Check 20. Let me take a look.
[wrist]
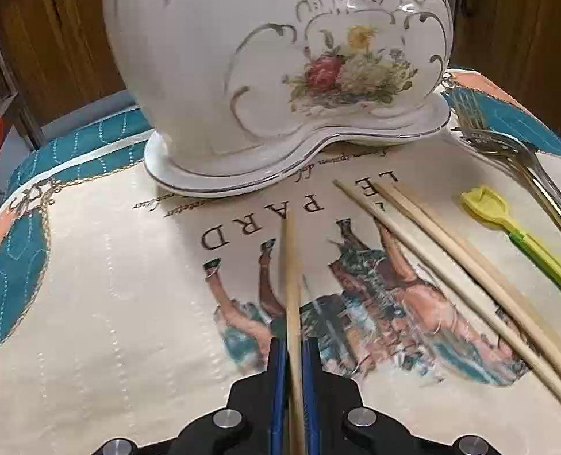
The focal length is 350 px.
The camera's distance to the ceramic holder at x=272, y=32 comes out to 116 mm.
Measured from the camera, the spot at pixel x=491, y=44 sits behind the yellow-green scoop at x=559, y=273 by 341 mm.
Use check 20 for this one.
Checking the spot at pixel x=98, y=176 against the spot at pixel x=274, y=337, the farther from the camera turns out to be the spot at pixel x=98, y=176.
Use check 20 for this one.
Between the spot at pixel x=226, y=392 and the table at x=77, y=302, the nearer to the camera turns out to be the spot at pixel x=226, y=392.
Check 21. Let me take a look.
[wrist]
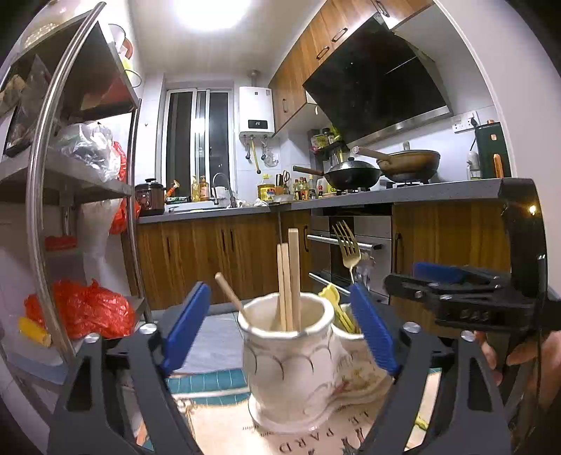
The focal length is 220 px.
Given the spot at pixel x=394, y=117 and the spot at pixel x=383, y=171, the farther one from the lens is the spot at pixel x=394, y=117.
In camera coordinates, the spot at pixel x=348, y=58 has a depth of 911 mm.
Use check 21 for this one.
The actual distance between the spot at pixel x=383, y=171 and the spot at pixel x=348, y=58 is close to 732 mm.
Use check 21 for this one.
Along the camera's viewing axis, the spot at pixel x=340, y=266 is 940 mm out.
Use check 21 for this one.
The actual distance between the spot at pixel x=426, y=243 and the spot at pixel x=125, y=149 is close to 2000 mm.
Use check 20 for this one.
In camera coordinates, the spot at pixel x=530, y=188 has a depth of 177 mm.
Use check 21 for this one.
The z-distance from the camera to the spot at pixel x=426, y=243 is 510 mm.
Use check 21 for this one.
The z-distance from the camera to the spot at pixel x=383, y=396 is 189 mm.
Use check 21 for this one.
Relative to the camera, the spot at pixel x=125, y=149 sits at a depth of 1359 mm.
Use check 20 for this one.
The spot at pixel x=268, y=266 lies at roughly 154 mm from the camera.
